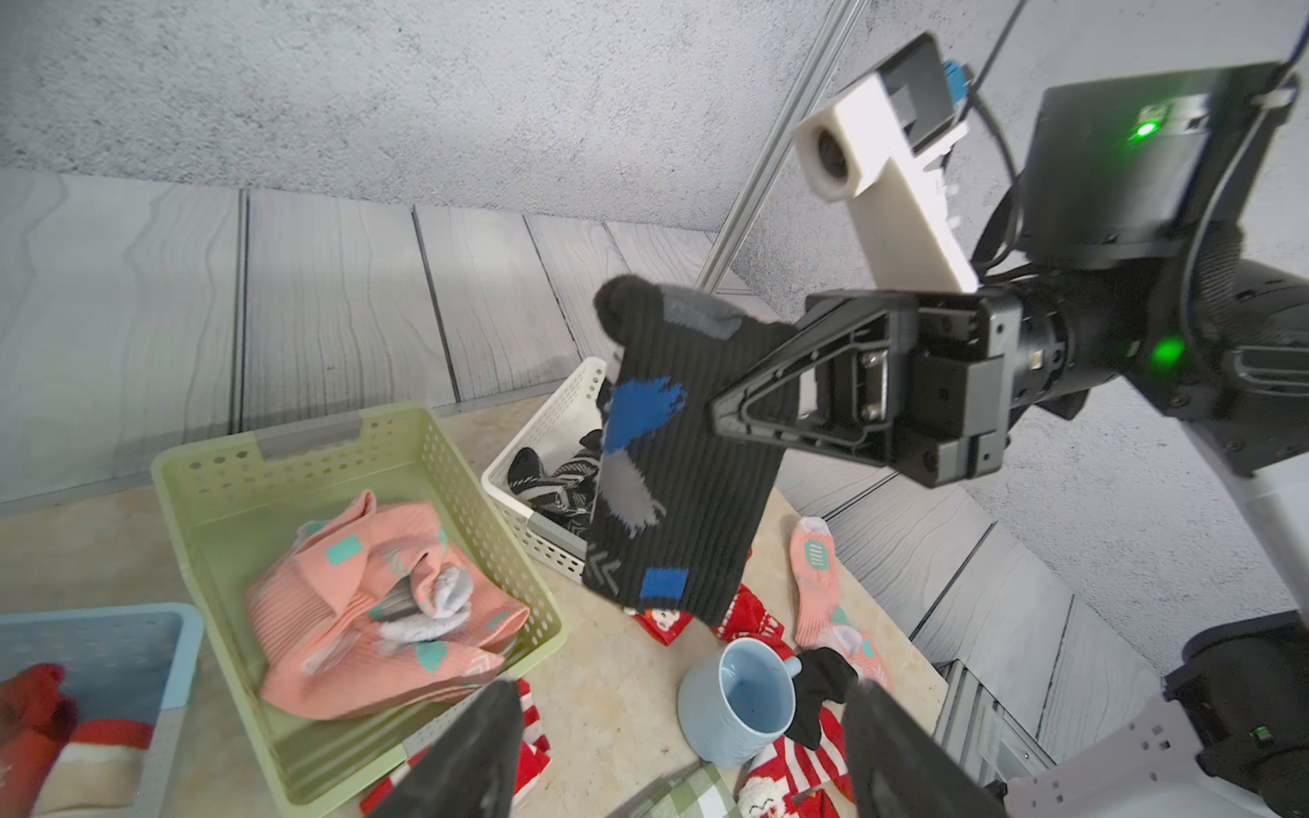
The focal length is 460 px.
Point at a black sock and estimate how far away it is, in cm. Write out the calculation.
Pixel: (673, 489)
Endpoints: (662, 610), (698, 289)
Apparent size = sqrt((698 - 662)^2 + (610 - 289)^2) = 323 px
True size: about 13.8 cm
Distance = focal length * true size / apparent size = 460 * 13.8 / 323 = 19.7 cm
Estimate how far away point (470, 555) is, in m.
0.49
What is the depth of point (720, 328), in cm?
18.4
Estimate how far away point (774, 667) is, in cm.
49.0
